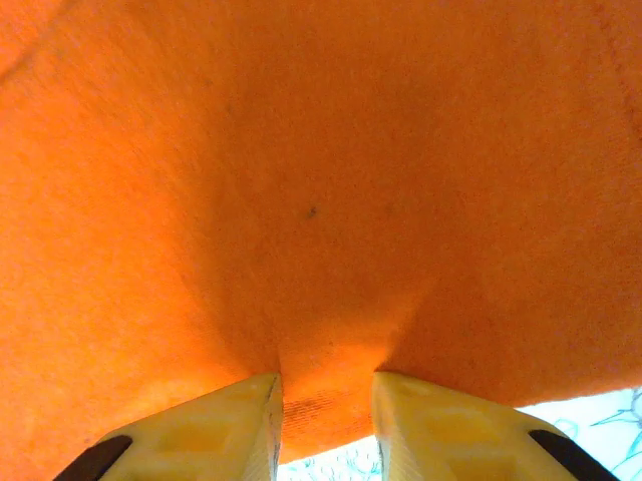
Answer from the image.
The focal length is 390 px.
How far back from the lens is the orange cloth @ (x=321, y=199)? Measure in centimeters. 7.8 cm from the camera.
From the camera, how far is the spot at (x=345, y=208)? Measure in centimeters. Depth: 7.8 cm.
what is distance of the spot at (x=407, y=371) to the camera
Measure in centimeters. About 8.7 cm from the camera.
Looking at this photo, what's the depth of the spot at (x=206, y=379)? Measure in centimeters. Approximately 9.5 cm.
